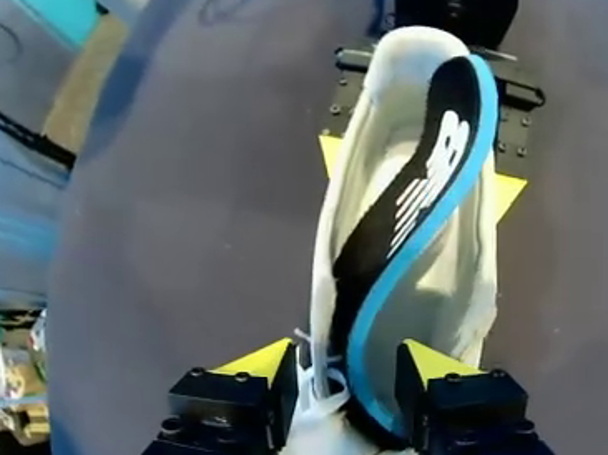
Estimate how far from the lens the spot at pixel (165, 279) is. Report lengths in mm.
264
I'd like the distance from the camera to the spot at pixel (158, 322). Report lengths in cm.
25.8
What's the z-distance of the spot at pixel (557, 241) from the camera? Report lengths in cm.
18.6
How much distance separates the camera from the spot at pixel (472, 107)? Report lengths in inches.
3.8
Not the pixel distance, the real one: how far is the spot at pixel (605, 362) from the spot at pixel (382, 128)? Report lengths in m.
0.216
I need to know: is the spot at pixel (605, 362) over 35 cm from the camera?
Nope
